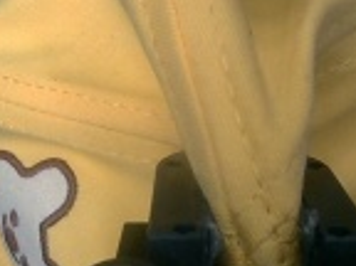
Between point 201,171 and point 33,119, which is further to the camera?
point 33,119

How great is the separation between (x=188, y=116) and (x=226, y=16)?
16mm

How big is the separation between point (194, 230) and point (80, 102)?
0.192 feet

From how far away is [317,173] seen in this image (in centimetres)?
10.5

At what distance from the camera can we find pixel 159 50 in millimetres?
84

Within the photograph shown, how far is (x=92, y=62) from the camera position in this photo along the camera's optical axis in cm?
12.5

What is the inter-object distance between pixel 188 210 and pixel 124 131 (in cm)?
4.4

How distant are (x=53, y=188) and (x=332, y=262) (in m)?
0.074

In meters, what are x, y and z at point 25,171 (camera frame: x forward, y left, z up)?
(0.133, 0.038, -0.010)

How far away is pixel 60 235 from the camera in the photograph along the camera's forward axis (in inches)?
5.07

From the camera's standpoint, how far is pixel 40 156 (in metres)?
0.131

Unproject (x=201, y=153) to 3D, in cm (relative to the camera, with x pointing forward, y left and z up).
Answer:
(8.5, -0.4, -0.3)

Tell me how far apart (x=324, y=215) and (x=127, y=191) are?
5.5 cm

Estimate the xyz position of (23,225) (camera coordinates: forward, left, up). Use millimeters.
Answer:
(136, 39, -24)

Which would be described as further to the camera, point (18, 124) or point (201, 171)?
point (18, 124)

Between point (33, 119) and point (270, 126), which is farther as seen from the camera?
point (33, 119)

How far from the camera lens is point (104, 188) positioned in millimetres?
127

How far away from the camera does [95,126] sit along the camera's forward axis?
0.126 meters

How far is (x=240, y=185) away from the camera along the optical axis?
0.084 m

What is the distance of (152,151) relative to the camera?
124 mm
